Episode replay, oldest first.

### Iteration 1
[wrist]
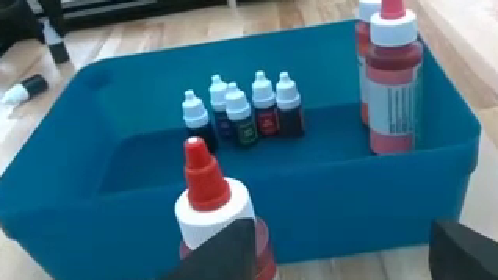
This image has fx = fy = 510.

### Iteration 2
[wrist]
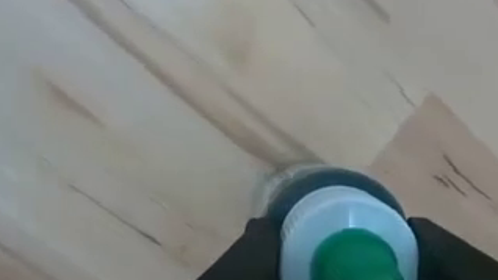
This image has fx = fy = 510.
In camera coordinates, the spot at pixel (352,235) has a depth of 8.9 centimetres.
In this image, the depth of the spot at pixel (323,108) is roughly 19.1 centimetres.
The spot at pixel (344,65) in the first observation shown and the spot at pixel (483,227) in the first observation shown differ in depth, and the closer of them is the spot at pixel (483,227) in the first observation shown.
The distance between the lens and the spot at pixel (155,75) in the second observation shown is 18.0 centimetres.
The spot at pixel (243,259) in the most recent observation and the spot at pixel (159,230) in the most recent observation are 10.9 centimetres apart.
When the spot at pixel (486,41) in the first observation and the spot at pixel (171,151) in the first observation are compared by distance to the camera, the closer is the spot at pixel (171,151) in the first observation.
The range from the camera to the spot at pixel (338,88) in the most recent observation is 19.1 centimetres.
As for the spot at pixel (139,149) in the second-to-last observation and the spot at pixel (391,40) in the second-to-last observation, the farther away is the spot at pixel (139,149) in the second-to-last observation.
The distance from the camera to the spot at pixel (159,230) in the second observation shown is 18.8 centimetres.
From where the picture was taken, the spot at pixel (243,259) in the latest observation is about 8.5 centimetres away.
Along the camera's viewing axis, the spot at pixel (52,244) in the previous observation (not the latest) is 26.3 centimetres out.
